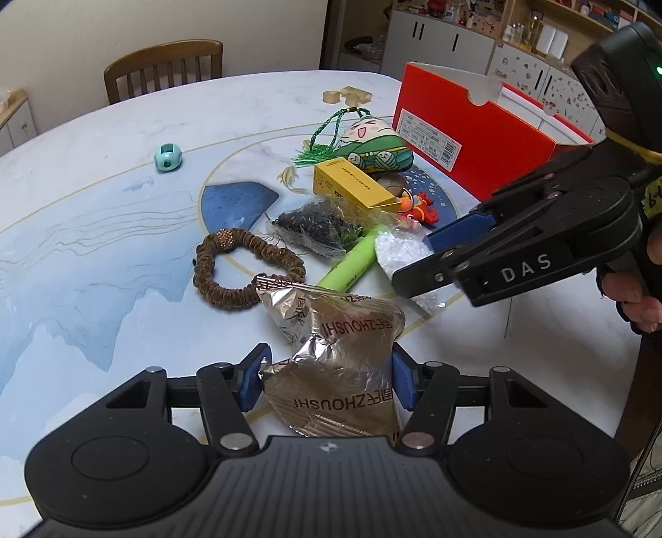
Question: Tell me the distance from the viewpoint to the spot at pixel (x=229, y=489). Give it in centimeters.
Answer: 4.4

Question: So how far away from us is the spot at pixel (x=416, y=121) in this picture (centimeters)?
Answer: 34.2

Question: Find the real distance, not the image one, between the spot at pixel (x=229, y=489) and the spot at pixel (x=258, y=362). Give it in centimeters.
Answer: 7.9

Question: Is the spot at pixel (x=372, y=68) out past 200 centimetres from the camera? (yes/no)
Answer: yes

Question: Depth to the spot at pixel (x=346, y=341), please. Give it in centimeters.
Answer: 13.0

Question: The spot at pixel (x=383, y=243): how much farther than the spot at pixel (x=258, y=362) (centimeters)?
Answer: 8.6

